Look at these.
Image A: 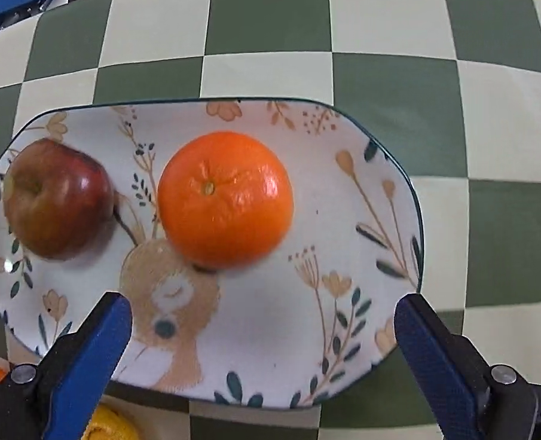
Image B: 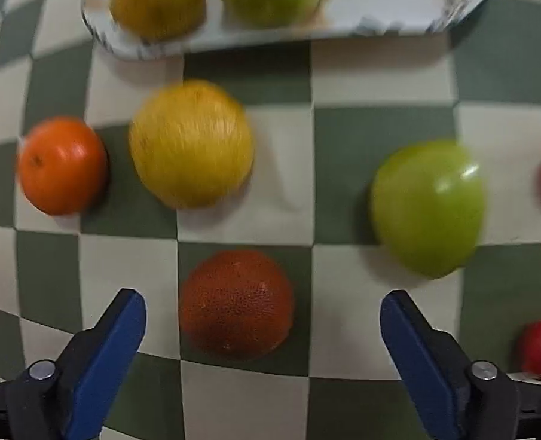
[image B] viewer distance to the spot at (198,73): 20.7 cm
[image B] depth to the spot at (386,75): 18.1 cm
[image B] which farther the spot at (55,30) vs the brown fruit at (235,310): the spot at (55,30)
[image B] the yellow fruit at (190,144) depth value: 14.9 cm
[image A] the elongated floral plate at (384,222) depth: 17.6 cm
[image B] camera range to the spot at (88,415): 6.9 cm
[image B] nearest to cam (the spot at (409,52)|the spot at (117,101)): the spot at (409,52)
